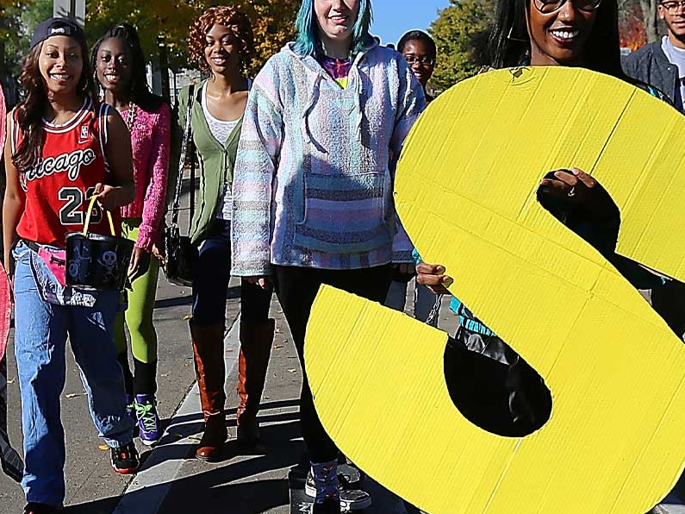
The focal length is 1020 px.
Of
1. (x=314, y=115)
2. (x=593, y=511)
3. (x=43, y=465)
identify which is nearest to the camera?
(x=593, y=511)

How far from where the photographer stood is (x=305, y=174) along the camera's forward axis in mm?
3306

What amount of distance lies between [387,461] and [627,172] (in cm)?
77

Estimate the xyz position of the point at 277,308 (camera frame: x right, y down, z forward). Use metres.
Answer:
(-0.55, 0.44, 8.77)

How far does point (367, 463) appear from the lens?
2.12 m

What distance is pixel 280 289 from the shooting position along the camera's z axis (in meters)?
3.46

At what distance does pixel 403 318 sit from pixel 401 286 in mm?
1666

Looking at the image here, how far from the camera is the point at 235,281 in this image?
965 centimetres

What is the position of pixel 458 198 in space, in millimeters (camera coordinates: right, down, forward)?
(239, -120, 2085)

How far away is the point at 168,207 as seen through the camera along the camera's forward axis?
520 centimetres

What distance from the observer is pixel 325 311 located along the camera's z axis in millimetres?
2143

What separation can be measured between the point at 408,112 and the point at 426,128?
136 centimetres

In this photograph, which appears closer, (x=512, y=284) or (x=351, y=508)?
(x=512, y=284)

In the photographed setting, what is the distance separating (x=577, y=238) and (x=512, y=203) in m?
0.15

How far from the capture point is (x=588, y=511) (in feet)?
6.72

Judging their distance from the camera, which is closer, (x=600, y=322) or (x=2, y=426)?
(x=600, y=322)

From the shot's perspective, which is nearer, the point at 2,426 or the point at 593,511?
the point at 593,511

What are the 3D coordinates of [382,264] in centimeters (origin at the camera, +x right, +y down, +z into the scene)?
(13, 2, 342)

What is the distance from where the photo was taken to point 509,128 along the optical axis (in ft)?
6.81

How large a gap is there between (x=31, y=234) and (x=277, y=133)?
1.24 m

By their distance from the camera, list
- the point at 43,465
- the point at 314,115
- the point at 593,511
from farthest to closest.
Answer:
1. the point at 43,465
2. the point at 314,115
3. the point at 593,511

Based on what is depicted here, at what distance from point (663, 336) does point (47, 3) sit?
41.6m

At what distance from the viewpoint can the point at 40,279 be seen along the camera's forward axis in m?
3.99
